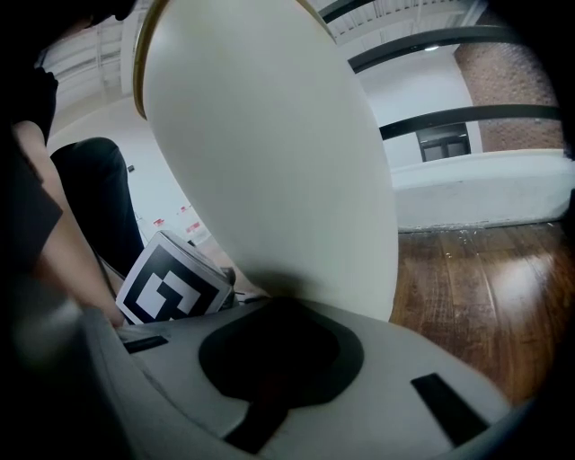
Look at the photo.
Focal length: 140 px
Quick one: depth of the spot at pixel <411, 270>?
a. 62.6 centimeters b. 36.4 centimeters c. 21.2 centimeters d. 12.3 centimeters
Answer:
c
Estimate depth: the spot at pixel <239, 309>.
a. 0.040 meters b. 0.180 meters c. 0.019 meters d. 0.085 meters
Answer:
d
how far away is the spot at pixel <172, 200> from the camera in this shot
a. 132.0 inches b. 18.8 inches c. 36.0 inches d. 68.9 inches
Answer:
d
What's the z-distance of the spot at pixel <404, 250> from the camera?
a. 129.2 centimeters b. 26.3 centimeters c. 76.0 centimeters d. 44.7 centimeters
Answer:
b
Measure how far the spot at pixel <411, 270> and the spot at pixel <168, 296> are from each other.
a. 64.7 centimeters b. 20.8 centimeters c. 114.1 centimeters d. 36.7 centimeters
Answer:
d
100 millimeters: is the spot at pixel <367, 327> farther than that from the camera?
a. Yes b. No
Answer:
b
